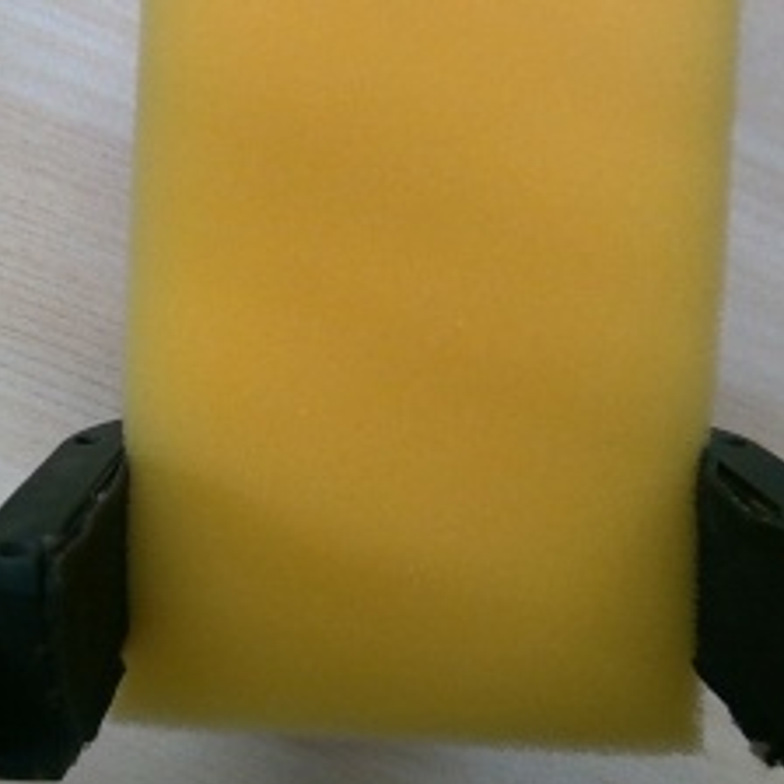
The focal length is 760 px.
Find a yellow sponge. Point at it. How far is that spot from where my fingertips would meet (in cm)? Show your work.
Where the fingertips would meet: at (394, 478), depth ≈ 11.2 cm
Yellow sponge: at (432, 173), depth ≈ 8.8 cm
Ahead = object depth − fingertip depth = 8.8 − 11.2 = -2.4 cm
Right of the fingertips ≈ 0.2 cm
Down from the fingertips ≈ -3.7 cm
Distance = √(ahead² + right² + down²) = √((-2.4)² + 0.2² + (-3.7)²) = 4.4 cm
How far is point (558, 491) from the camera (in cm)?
8.8
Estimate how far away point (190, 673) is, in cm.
9.1
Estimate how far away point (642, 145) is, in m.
0.086
